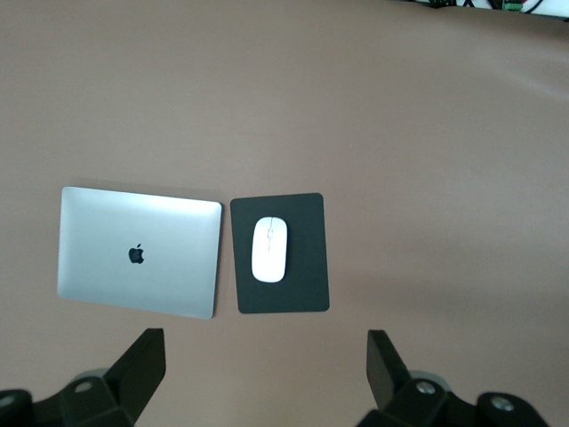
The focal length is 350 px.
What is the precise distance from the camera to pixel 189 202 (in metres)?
0.610

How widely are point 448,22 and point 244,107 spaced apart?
0.367m

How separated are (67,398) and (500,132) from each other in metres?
0.655

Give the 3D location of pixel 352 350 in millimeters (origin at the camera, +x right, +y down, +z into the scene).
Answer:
(116, 235, 609)

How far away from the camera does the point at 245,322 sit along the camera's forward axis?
623 mm

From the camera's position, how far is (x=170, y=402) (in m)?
0.645

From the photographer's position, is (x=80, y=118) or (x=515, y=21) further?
(x=80, y=118)

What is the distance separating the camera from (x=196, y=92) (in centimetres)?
60.7

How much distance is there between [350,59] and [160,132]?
356mm

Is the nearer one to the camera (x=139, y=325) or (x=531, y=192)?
(x=531, y=192)

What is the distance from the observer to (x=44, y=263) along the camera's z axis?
651 millimetres

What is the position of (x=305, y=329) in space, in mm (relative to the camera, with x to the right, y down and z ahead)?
(32, 200, 614)

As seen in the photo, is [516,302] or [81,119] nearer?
[516,302]

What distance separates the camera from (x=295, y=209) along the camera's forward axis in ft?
1.978

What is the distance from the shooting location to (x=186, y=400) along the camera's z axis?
0.642 meters

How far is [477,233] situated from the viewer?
0.578 m

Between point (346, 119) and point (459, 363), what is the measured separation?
0.464m
